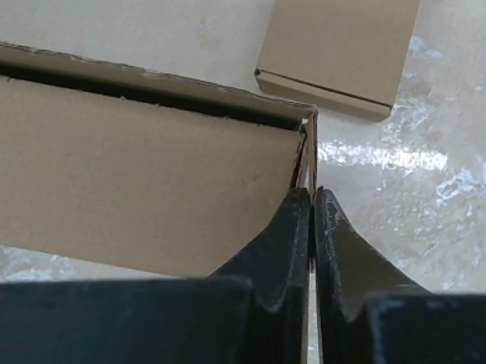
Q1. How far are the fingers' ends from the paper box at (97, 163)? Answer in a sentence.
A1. Measured at the fingertips, my distance to the paper box at (97, 163) is 3.1 in.

